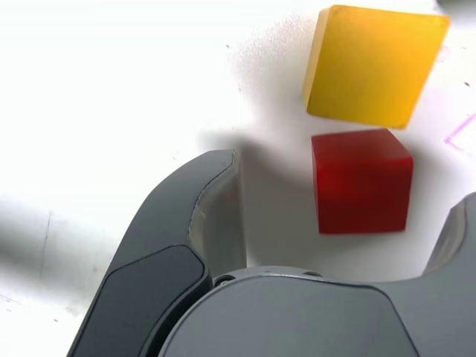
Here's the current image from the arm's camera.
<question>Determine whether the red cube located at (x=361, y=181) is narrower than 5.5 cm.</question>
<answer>Yes.</answer>
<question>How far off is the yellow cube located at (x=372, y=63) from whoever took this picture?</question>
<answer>10.5 cm.</answer>
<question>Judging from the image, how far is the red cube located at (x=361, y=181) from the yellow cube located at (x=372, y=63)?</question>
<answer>4.8 cm.</answer>
